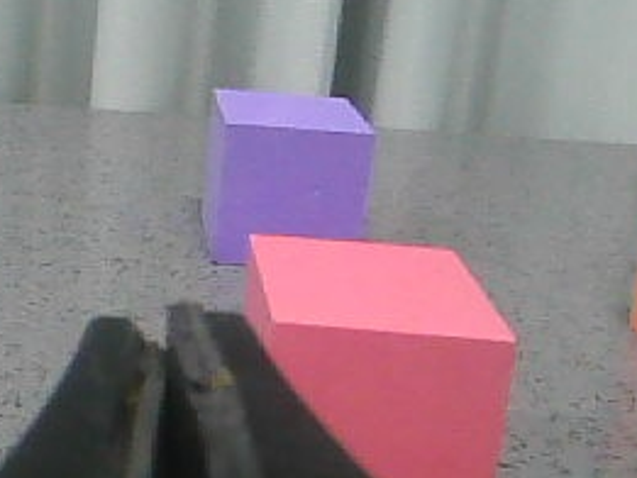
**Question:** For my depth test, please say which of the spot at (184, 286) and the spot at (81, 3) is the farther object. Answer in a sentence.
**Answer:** That's the spot at (81, 3).

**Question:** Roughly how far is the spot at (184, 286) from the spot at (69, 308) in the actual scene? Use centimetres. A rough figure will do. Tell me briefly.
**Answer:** About 5 cm.

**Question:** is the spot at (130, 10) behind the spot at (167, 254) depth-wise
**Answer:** yes

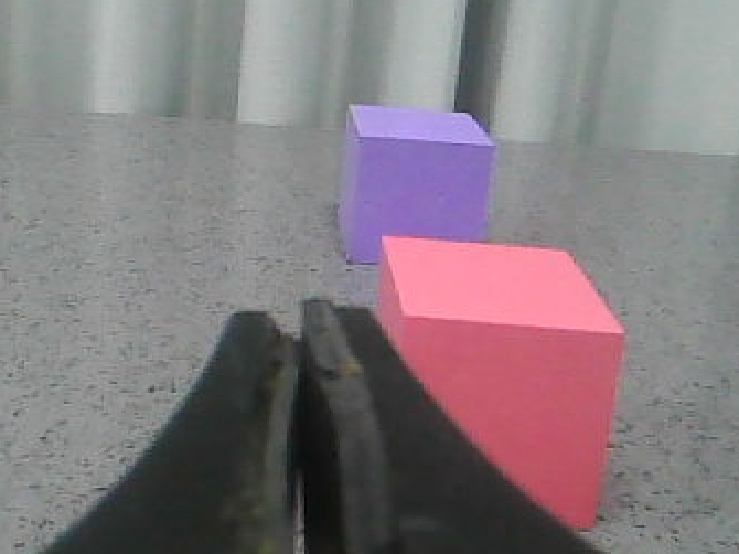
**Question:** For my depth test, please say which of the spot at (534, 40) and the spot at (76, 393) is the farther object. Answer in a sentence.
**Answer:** That's the spot at (534, 40).

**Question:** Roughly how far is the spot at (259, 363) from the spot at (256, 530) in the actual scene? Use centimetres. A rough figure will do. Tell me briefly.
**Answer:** About 3 cm.

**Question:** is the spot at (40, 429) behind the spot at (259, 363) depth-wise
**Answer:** yes

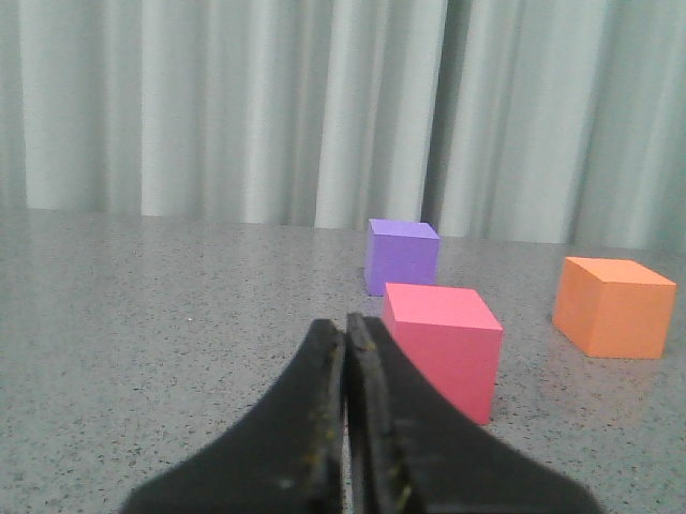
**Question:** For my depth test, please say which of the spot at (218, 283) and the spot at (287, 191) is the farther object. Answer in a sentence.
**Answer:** That's the spot at (287, 191).

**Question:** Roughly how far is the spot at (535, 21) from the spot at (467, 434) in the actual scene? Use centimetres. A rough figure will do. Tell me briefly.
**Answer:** About 74 cm.

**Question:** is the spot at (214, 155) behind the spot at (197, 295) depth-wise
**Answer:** yes

